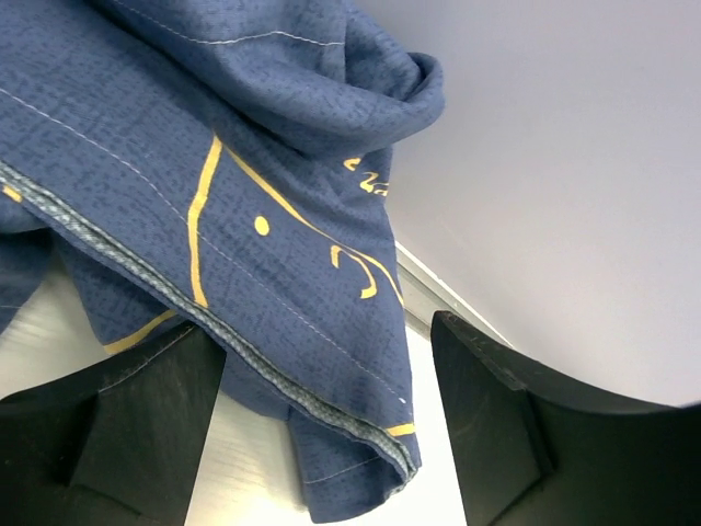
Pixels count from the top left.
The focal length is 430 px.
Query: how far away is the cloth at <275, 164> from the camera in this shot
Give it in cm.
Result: 16.8 cm
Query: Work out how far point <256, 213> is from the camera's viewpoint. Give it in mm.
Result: 151 mm
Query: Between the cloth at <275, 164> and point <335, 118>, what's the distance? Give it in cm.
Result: 3.5 cm
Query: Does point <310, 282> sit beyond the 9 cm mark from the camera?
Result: yep
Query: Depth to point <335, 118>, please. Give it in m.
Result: 0.145 m
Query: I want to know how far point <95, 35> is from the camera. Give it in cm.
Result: 13.2 cm
